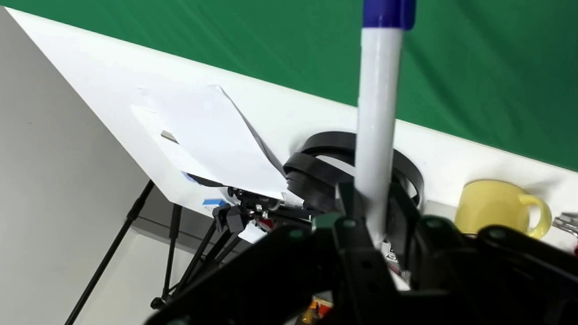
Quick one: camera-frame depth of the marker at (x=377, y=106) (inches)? Looks like 5.6 inches.
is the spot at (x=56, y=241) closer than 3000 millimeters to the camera yep
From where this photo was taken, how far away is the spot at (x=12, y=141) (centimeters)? Estimated at 131.2 centimeters.
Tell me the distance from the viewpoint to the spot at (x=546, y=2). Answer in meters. It's roughly 0.253 meters from the lens.
